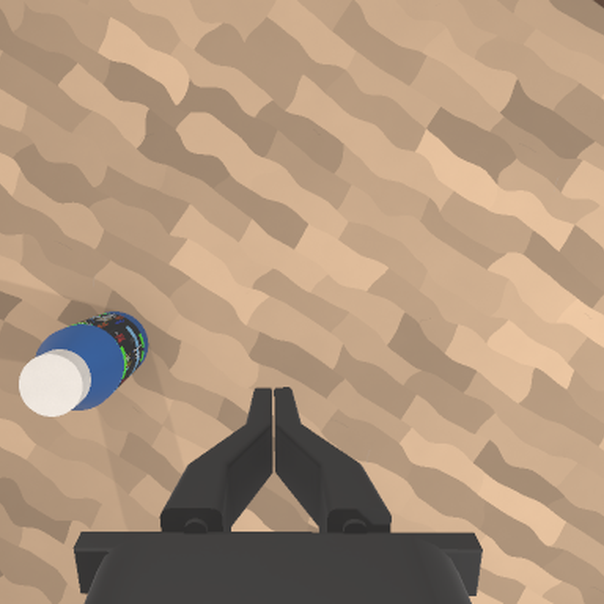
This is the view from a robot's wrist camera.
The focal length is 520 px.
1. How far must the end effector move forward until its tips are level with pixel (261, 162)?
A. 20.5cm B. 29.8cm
A.
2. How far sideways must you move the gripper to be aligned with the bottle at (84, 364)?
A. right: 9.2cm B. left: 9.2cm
B.
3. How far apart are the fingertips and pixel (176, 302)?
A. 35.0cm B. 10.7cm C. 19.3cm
C.
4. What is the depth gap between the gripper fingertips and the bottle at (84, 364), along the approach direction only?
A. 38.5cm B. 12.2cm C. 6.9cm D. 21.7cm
C.
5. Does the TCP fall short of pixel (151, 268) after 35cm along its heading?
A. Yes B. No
B.
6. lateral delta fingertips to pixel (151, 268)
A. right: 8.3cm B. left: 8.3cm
B.
